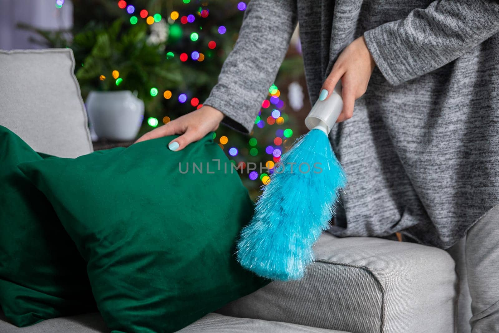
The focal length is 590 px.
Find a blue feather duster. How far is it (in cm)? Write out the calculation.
Location: (296, 201)
Endpoints: (265, 276), (340, 81)
Size in the image = √((340 - 265)² + (276 - 81)²) = 209 px
Real size ≈ 32.7 cm
Distance from the camera = focal length · real size / size in the image = 590 · 32.7 / 209 = 92.3 cm
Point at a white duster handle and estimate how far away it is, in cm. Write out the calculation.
Location: (326, 111)
Endpoints: (310, 129), (341, 80)
Size in the image = √((341 - 310)² + (129 - 80)²) = 58 px
Real size ≈ 9.6 cm
Distance from the camera = focal length · real size / size in the image = 590 · 9.6 / 58 = 97.7 cm
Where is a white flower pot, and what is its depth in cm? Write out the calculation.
Location: (114, 114)
Endpoints: (85, 103), (141, 124)
Size in the image = √((141 - 85)² + (124 - 103)²) = 60 px
Real size ≈ 18.5 cm
Distance from the camera = focal length · real size / size in the image = 590 · 18.5 / 60 = 181.9 cm
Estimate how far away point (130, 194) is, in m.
0.900
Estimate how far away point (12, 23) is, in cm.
223.7
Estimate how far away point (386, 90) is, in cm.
107.9
